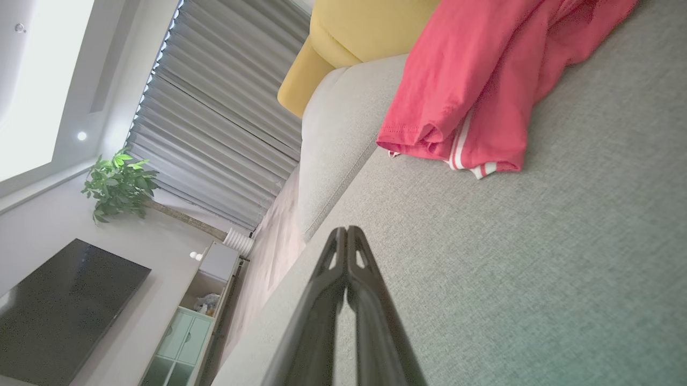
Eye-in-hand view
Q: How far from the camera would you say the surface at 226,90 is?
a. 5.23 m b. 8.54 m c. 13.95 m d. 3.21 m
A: d.
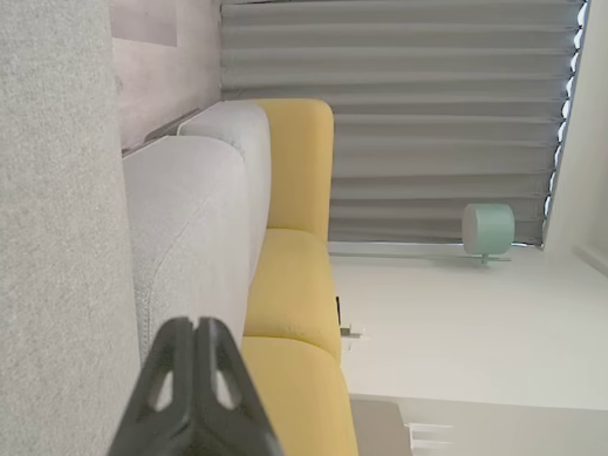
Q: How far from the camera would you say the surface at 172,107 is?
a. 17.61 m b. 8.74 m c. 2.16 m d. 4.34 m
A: c.
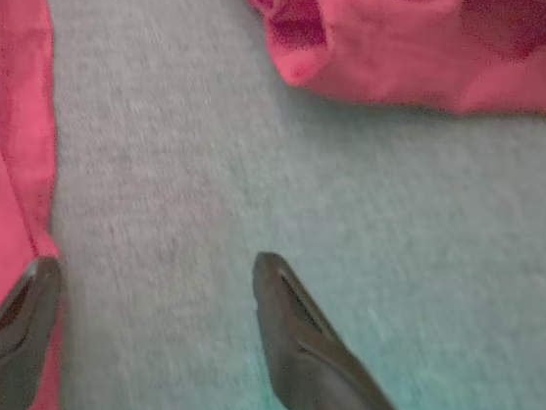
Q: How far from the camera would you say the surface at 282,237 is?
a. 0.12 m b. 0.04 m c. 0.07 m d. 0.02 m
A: a.
